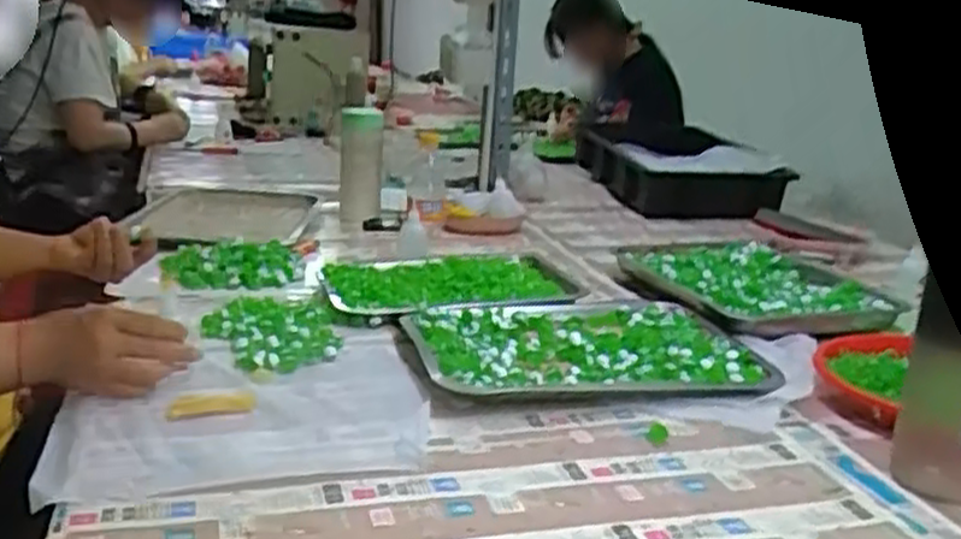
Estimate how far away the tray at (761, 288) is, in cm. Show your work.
Opposite edges: (616, 250), (908, 309)
Physical span ~ 38.7 cm
Apparent span = sqrt((908 - 616)**2 + (309 - 250)**2) = 298 px
Focal length ~ 920 px
Depth = focal length * physical span / apparent span = 920 * 38.7 / 298 = 119.5 cm
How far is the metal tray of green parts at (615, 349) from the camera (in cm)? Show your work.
Opposite edges: (426, 373), (778, 368)
Physical span ~ 36.9 cm
Apparent span = sqrt((778 - 426)**2 + (373 - 368)**2) = 352 px
Depth = focal length * physical span / apparent span = 920 * 36.9 / 352 = 96.4 cm
